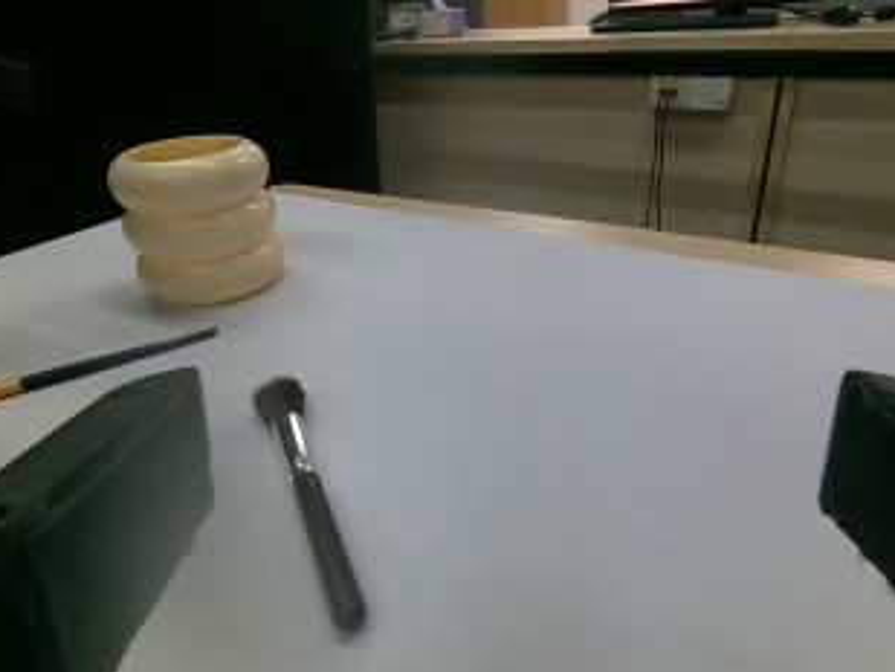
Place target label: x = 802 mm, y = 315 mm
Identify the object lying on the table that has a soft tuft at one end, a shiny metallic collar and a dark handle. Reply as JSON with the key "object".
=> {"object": "brush"}
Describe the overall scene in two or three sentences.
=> A pale tabletop holds a stack of glossy cream rings, a brush with a dark handle, and part of another thin dark tool at the left edge. Two dark gripper fingers frame the view at the lower left and right. Behind the table are a beige panel with a power outlet and a desk with electronics on it.
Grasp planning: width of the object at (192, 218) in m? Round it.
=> 0.10 m
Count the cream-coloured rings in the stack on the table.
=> There are three cream-coloured rings in the stack.
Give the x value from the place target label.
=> 802 mm
